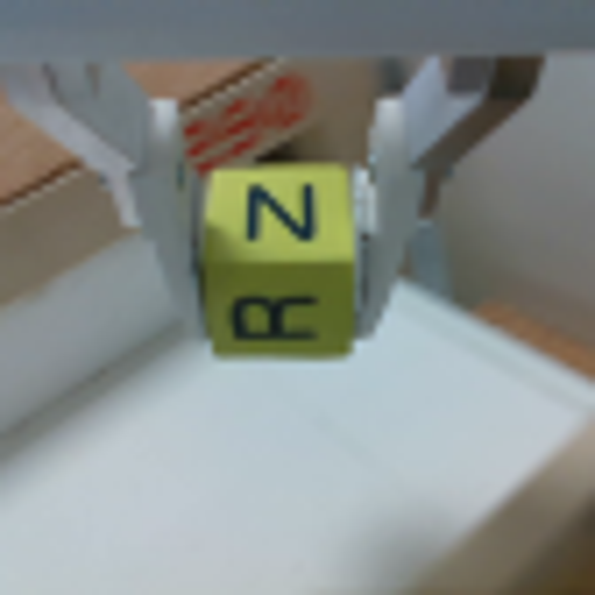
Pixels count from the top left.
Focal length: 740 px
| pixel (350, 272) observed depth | 18.3 cm. |
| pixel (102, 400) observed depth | 35.0 cm. |
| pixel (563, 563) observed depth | 19.9 cm. |
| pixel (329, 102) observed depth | 38.4 cm. |
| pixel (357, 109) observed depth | 39.8 cm. |
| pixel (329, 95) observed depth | 38.1 cm. |
